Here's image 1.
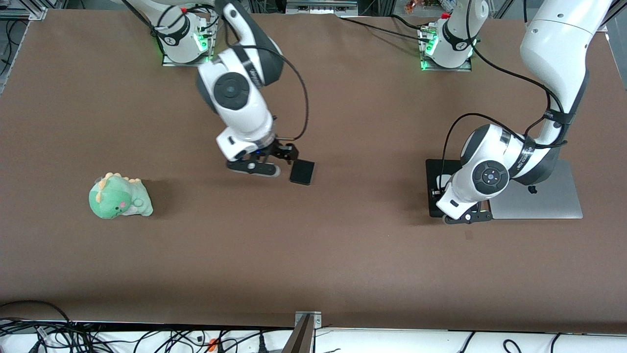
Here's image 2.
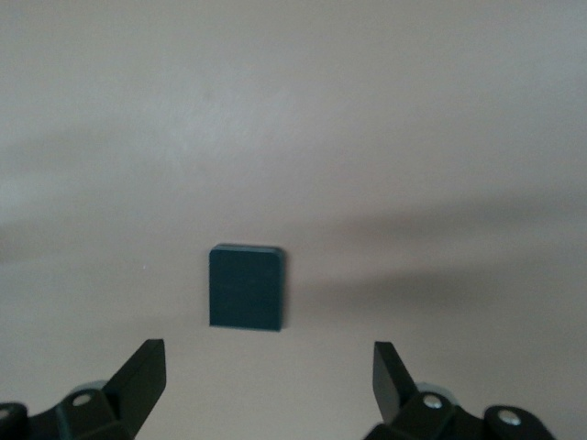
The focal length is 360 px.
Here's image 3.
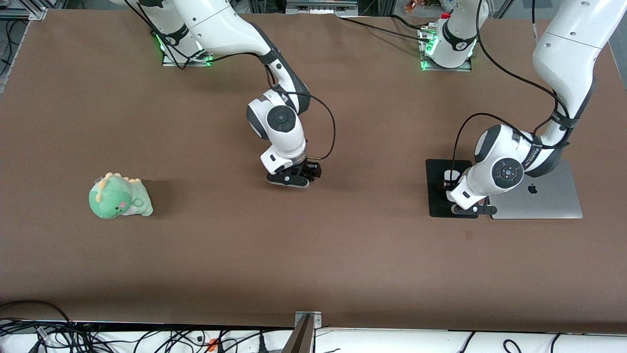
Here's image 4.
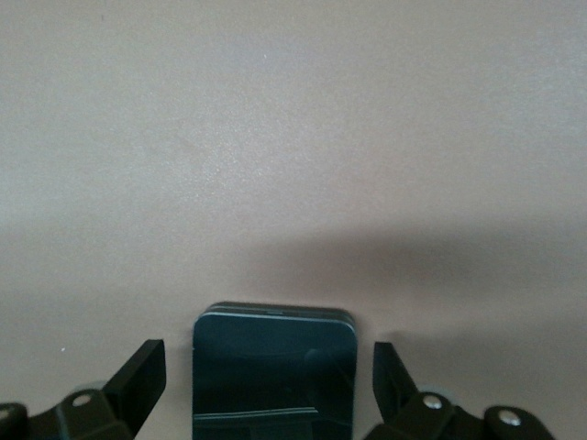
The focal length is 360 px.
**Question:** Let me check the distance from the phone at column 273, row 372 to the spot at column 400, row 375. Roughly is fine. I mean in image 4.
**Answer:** 6 centimetres

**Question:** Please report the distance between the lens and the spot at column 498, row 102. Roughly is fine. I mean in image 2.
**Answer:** 31 centimetres

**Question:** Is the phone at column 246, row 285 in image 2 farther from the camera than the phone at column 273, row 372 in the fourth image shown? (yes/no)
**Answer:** Yes

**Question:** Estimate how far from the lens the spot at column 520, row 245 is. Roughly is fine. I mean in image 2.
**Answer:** 33 centimetres

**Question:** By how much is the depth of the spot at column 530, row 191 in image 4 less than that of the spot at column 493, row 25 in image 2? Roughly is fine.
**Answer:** 15 centimetres

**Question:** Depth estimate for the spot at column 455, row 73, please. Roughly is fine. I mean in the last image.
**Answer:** 15 centimetres

